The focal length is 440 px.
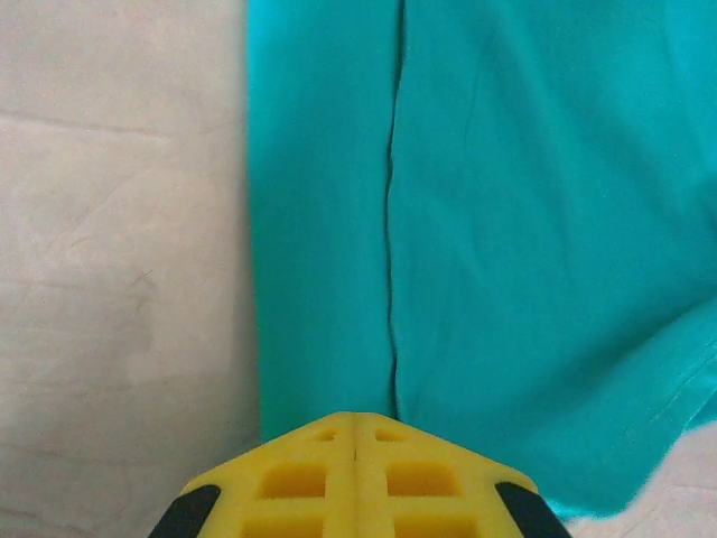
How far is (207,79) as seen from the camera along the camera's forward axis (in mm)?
121

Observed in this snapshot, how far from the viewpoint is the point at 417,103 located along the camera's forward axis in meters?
0.155

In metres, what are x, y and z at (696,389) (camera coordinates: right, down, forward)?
(0.170, 0.059, 0.215)

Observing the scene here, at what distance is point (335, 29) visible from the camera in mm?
141

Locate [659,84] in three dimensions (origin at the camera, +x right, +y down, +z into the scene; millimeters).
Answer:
(164, -99, 232)

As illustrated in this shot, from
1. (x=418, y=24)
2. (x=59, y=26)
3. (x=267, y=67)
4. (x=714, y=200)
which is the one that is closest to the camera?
(x=59, y=26)

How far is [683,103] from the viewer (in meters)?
0.242

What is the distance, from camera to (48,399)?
97 mm

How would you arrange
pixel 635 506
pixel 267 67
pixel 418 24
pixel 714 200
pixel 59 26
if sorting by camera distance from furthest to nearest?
1. pixel 714 200
2. pixel 635 506
3. pixel 418 24
4. pixel 267 67
5. pixel 59 26

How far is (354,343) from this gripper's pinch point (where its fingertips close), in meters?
0.045

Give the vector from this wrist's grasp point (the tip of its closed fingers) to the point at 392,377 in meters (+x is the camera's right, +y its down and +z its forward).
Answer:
(0.012, -0.001, 0.050)

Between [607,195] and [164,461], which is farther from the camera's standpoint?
[607,195]

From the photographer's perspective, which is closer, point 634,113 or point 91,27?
point 91,27

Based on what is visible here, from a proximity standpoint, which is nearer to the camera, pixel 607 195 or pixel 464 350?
pixel 464 350

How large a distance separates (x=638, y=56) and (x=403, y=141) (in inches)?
6.41

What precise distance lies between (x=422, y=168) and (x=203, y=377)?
9.8cm

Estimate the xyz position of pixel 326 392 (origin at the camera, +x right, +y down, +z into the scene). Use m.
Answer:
(-0.008, 0.036, 0.130)

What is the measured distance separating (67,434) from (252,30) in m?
0.117

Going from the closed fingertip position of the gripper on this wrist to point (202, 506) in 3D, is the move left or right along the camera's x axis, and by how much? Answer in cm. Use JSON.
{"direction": "left", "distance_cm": 2.1}

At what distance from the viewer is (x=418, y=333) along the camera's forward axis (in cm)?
14.9

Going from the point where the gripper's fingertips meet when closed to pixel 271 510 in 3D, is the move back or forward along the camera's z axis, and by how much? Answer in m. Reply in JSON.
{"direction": "back", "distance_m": 0.035}

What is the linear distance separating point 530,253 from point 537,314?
25mm

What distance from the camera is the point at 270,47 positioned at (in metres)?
0.130

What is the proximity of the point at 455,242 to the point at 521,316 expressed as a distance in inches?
1.70

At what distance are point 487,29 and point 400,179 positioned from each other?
7.8 centimetres

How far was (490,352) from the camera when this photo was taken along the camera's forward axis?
0.163m

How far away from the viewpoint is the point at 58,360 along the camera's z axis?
98 millimetres
